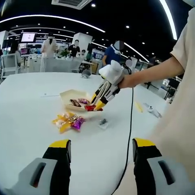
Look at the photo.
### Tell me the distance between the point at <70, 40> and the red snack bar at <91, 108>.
6343 millimetres

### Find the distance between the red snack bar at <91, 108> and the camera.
368 millimetres

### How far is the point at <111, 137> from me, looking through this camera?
336 millimetres

